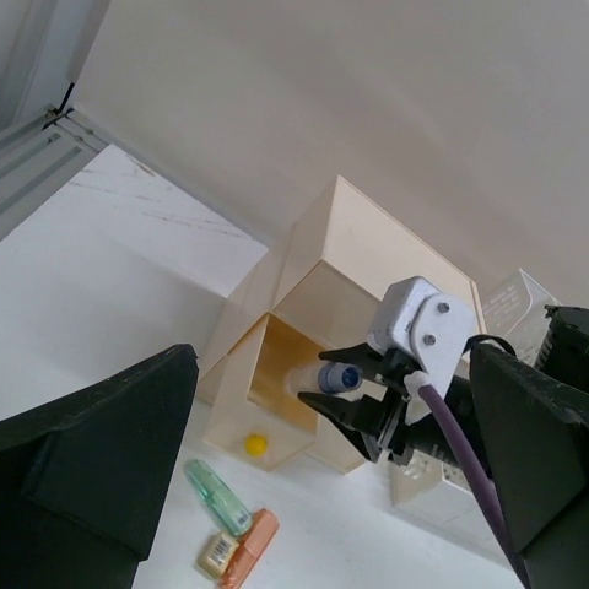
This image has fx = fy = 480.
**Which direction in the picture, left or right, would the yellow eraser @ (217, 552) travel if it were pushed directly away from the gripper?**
Left

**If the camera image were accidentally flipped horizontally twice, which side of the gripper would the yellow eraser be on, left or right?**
Left

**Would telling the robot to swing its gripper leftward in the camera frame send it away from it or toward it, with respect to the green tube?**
Toward it

